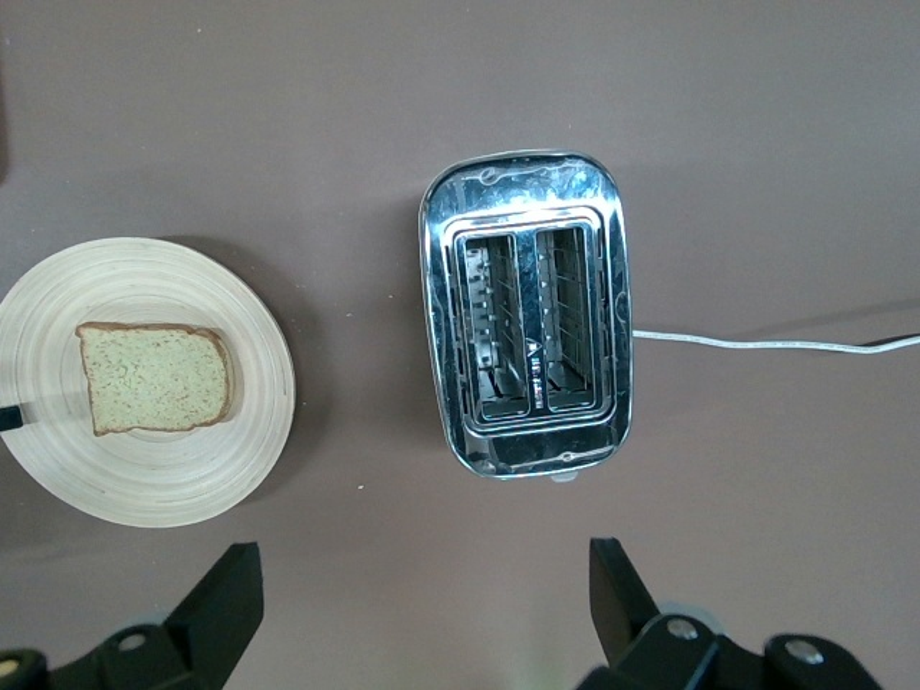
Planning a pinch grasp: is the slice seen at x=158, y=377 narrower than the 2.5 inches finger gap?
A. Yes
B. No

B

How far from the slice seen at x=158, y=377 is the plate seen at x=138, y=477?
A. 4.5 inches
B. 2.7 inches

A

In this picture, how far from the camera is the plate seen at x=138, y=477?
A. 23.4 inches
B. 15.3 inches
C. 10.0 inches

A

